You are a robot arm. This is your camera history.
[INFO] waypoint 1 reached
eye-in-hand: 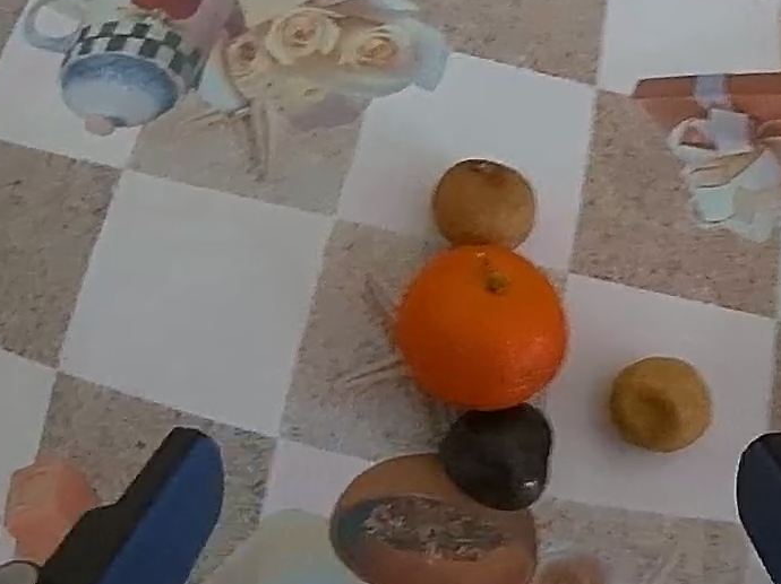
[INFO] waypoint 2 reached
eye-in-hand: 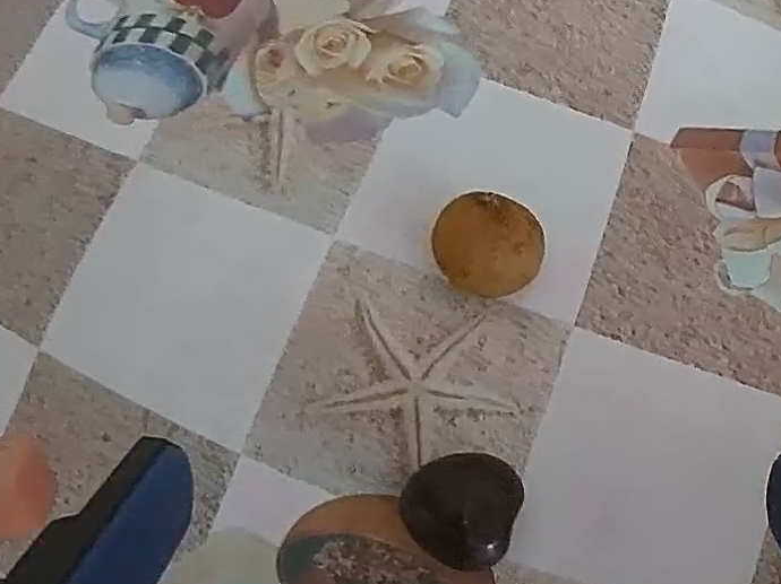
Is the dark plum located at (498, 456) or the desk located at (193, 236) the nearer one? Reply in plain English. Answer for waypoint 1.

The nearer to the camera, of the dark plum located at (498, 456) and the desk located at (193, 236), is the dark plum.

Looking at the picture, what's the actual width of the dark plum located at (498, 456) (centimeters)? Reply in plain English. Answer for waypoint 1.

The breadth of the dark plum located at (498, 456) is about 2.7 centimeters.

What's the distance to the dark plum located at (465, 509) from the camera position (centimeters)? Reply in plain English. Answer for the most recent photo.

Relative to the camera, the dark plum located at (465, 509) sits at a depth of 14.2 centimeters.

